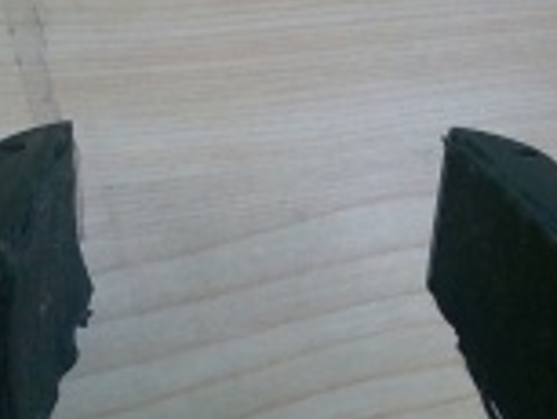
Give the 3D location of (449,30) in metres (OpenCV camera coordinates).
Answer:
(0.050, -0.053, 0.239)

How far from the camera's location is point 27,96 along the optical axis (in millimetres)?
191

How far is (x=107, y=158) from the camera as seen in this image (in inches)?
7.44

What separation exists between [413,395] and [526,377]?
0.322ft

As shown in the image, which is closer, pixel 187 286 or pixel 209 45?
pixel 187 286

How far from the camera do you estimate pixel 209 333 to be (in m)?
0.17

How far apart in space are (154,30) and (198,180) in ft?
0.15

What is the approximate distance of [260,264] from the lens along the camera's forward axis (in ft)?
0.61

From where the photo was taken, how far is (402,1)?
0.789 ft

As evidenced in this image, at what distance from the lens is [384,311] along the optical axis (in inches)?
7.46

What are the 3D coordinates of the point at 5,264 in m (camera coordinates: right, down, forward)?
(-0.026, 0.005, 0.072)

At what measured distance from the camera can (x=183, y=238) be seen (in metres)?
0.18

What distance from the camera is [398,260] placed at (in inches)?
7.75

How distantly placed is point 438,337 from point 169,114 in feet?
0.28

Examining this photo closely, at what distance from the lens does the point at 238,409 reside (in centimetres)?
16.9

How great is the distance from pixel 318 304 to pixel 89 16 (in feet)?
0.32

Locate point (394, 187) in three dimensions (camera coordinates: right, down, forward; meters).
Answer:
(0.029, -0.006, 0.207)

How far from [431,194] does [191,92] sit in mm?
67

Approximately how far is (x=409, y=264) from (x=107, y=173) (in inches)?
3.00

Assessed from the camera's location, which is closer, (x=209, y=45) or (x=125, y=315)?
(x=125, y=315)
